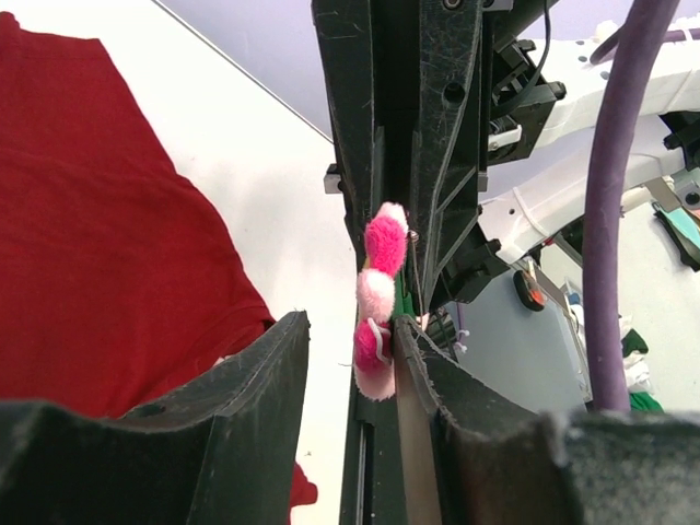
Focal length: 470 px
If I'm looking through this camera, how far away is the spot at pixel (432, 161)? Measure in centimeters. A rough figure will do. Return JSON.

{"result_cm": 17}

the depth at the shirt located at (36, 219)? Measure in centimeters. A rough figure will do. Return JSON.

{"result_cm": 34}

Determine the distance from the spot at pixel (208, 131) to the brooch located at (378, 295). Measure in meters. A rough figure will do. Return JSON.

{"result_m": 0.46}

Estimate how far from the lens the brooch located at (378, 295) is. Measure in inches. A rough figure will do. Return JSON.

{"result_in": 5}

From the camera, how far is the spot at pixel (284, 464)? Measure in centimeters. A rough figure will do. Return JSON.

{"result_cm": 11}

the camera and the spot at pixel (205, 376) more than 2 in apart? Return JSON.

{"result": true}

